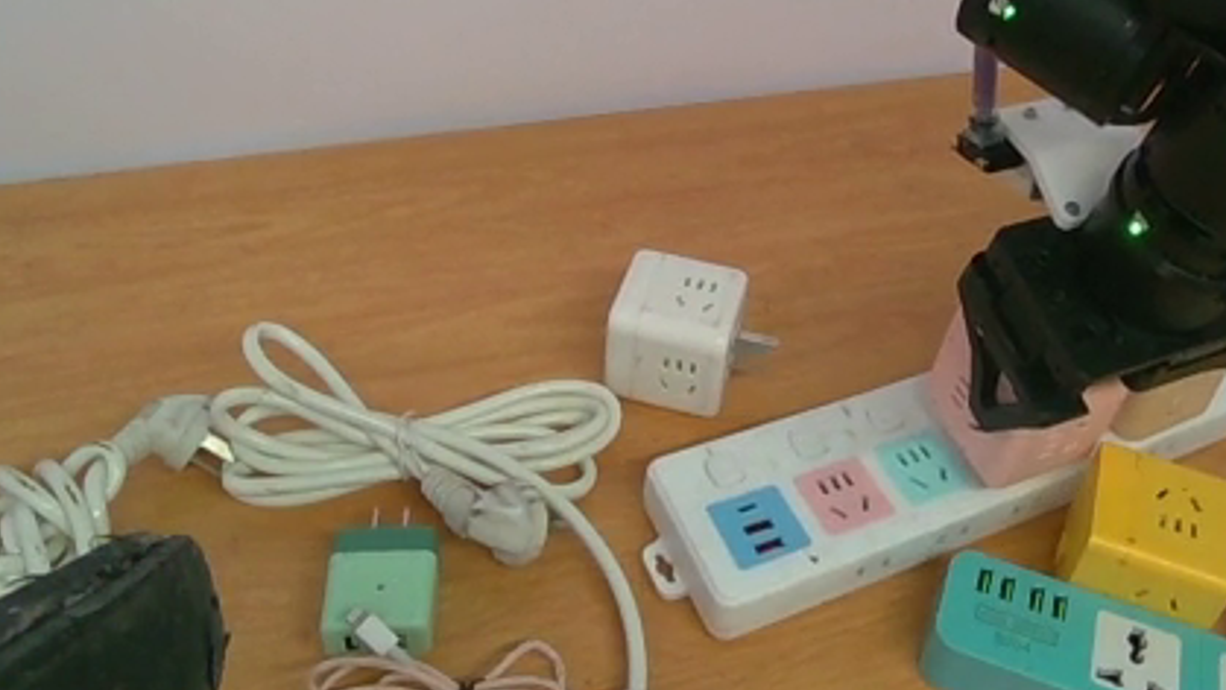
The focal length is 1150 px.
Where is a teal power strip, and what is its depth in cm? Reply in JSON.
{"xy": [1104, 673], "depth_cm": 44.0}
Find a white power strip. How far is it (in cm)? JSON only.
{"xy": [779, 516], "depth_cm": 48.1}
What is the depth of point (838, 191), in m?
0.715
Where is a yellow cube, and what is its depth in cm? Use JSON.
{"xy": [1148, 542], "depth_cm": 45.6}
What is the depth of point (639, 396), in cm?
55.4
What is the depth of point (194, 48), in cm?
63.2
